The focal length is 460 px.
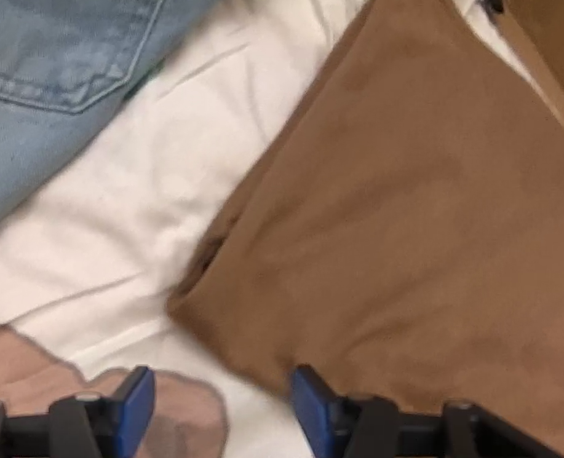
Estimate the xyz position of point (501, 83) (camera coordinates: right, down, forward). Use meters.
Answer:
(0.187, -0.124, 0.340)

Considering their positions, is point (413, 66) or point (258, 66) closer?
point (258, 66)

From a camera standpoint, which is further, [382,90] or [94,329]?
[382,90]

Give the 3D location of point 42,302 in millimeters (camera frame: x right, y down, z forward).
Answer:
(-95, 28, 163)

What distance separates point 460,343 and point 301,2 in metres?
0.227

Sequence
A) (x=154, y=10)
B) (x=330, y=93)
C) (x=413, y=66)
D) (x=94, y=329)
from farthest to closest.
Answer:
(x=413, y=66)
(x=330, y=93)
(x=154, y=10)
(x=94, y=329)

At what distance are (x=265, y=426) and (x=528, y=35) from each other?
0.588 meters

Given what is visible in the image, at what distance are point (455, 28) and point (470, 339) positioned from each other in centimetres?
23.4

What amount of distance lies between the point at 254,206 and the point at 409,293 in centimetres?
9.6

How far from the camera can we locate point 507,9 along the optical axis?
51.0 cm

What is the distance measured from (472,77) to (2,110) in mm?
316

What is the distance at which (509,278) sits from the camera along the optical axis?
0.279 meters

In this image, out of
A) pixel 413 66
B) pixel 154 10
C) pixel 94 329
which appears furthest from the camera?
pixel 413 66

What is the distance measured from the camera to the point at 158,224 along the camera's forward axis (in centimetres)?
18.9

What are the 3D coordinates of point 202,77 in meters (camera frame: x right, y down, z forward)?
(-0.038, -0.076, 0.218)

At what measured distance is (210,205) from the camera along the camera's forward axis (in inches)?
7.95

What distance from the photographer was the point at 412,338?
226mm

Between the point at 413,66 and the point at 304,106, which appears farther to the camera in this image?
the point at 413,66

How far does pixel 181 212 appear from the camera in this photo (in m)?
0.194

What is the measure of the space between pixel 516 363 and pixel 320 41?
237mm

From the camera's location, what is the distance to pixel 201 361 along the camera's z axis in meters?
0.184

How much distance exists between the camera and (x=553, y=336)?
0.950 feet

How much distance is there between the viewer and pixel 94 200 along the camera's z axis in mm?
179
